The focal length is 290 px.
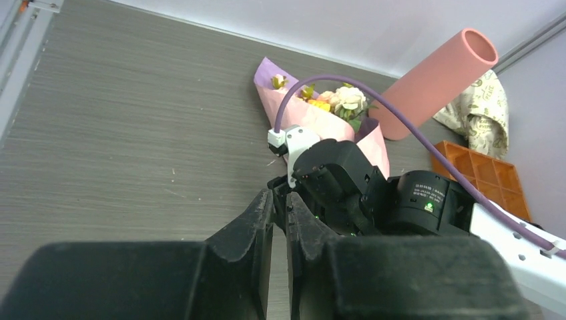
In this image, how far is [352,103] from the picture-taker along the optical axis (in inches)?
23.05

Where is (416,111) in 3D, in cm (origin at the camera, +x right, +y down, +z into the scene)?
(29.4, -11.2, 62.9)

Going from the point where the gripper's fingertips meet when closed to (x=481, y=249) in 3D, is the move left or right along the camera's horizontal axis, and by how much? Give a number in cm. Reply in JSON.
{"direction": "right", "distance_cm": 2.6}

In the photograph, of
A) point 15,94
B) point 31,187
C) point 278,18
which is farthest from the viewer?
point 278,18

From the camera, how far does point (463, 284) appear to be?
0.031m

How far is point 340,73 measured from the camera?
76.7 cm

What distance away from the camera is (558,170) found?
707 millimetres

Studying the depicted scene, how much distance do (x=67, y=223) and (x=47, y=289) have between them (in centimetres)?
48.8

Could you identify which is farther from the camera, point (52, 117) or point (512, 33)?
point (512, 33)

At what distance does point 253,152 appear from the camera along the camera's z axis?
576 mm

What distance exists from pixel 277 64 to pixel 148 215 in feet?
1.475

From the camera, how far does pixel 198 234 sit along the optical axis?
0.476m

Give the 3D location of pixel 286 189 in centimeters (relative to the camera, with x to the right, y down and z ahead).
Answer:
(0.4, 3.7, 38.1)

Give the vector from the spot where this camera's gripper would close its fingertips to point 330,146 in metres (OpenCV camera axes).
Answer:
(0.051, -0.034, 0.143)

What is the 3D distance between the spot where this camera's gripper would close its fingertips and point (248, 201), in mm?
390

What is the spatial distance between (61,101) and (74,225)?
0.715 ft

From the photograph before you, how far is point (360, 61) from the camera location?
81.6 centimetres

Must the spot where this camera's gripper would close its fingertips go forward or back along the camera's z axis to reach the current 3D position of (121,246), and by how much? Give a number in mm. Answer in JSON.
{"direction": "back", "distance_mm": 116}

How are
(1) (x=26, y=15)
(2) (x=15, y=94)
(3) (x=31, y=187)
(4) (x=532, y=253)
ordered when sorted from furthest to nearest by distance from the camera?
1. (1) (x=26, y=15)
2. (2) (x=15, y=94)
3. (3) (x=31, y=187)
4. (4) (x=532, y=253)

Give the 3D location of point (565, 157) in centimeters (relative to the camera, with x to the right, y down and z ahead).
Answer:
(69.3, -1.1, 69.9)

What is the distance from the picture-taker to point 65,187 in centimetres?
43.4

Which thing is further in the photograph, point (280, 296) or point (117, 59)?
point (117, 59)

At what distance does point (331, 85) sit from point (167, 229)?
511 millimetres

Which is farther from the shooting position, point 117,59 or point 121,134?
point 117,59

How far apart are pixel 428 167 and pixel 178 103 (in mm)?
625

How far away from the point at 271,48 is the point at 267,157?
304 millimetres

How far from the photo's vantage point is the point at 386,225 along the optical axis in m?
0.280
